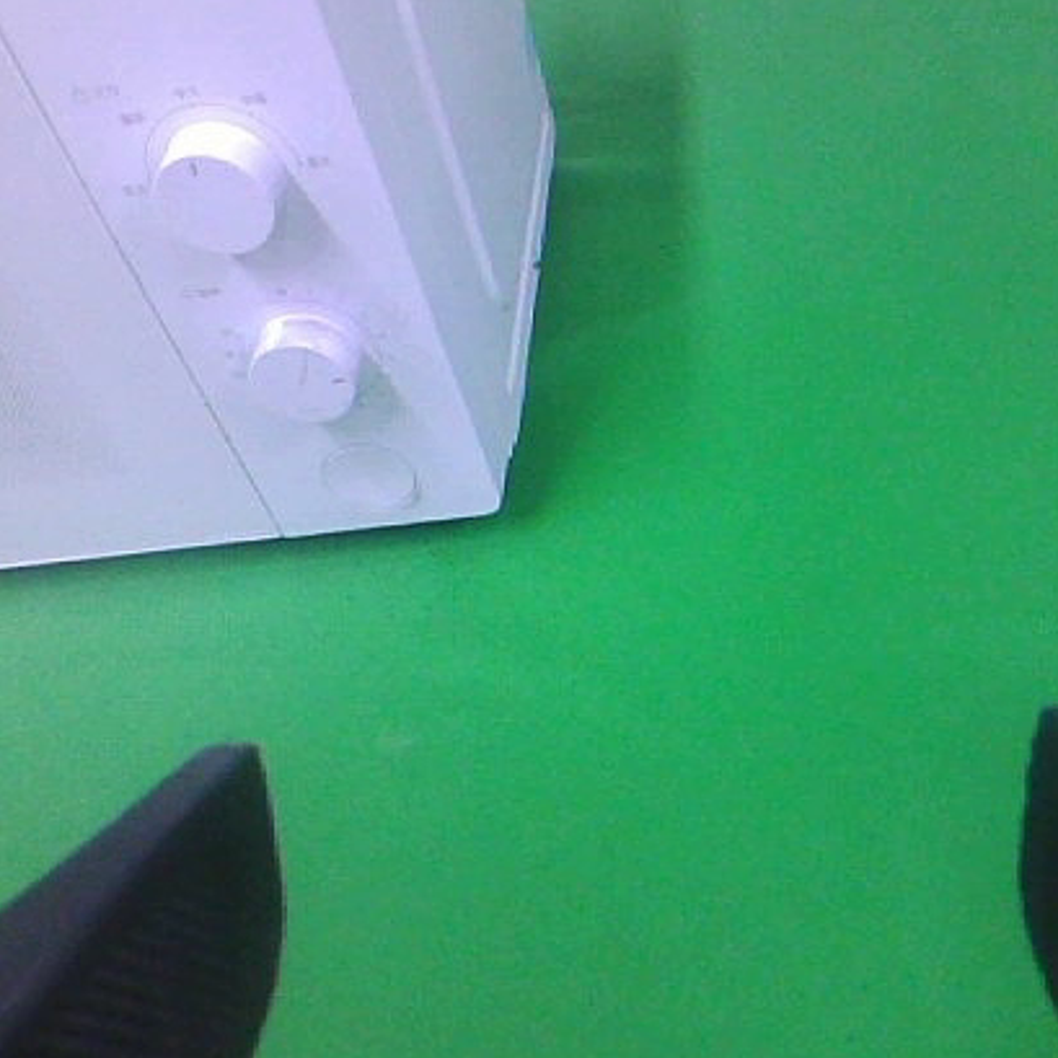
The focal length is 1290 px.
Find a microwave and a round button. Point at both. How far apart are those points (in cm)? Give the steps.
Microwave: pixel (166, 195), depth ~ 38.0 cm
Round button: pixel (218, 182), depth ~ 37.8 cm
Difference in the image plane ~ 1.6 cm
Depth difference = 38.0 - 37.8 = 0.2 cm
Distance = sqrt(difference in the image plane**2 + depth difference**2) = sqrt(1.6**2 + 0.2**2) = 1.6 cm
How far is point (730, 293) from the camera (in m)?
0.60
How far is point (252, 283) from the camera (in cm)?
42.2
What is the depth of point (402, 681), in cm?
47.2
